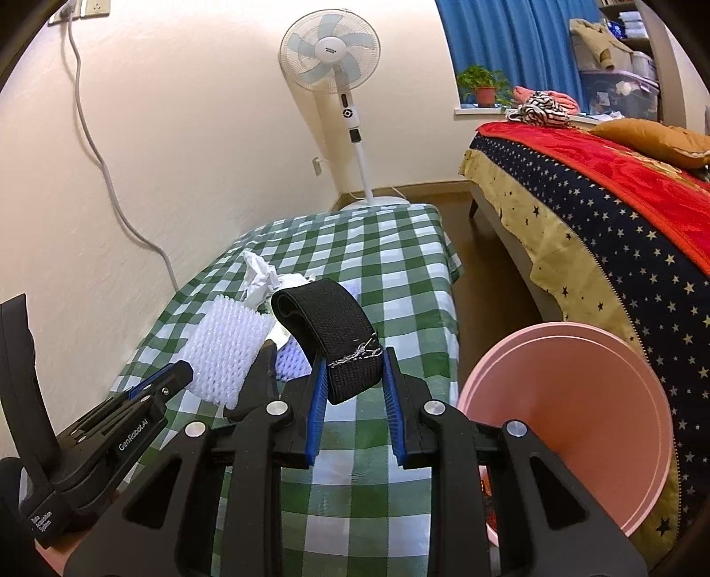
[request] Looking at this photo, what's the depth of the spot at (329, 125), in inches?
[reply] 51.2 inches
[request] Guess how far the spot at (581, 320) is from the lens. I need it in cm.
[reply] 30.1 centimetres
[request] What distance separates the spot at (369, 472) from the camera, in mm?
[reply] 167 millimetres
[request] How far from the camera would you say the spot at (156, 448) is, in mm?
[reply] 196 millimetres
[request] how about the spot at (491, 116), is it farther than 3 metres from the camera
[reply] no
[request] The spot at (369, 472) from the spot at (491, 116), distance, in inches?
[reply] 65.1 inches
